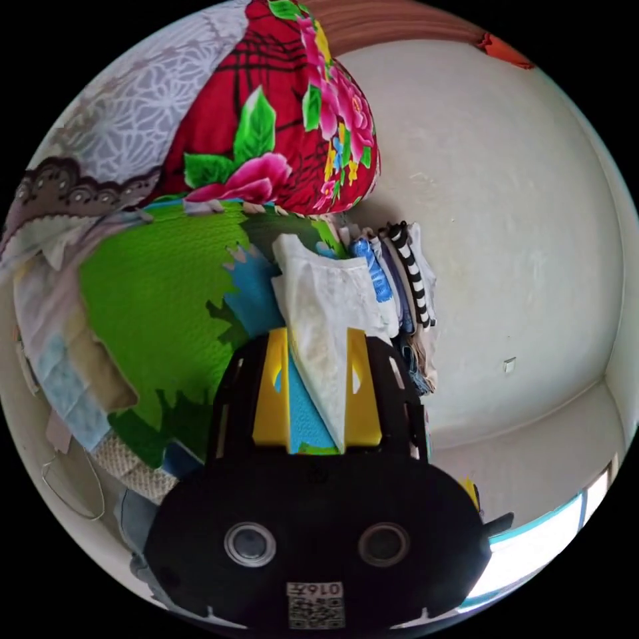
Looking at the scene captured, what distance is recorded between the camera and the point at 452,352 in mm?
1303

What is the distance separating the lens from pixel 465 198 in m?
0.728

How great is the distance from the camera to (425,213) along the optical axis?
859 millimetres

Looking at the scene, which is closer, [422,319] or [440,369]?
[422,319]

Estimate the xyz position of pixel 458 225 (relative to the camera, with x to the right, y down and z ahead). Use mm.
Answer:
(785, -588, 830)

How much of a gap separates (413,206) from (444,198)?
7.68 inches

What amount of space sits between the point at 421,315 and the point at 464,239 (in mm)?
612

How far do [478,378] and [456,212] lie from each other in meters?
1.441

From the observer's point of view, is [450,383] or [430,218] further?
[450,383]

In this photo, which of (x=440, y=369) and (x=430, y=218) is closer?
(x=430, y=218)

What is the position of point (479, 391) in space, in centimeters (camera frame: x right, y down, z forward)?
(155.6, 64.7, 141.6)

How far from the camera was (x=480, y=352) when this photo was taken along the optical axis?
1.215 meters

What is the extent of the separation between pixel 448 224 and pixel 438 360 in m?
1.050

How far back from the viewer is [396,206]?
34.80 inches

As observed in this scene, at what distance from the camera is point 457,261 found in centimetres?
94.6

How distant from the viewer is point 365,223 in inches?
38.75

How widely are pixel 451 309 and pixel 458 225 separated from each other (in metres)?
0.567

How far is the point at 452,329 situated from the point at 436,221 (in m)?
0.784

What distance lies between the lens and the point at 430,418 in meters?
1.786

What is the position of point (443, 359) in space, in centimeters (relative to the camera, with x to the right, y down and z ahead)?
(100.1, 28.0, 136.4)

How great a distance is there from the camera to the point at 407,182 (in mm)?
790
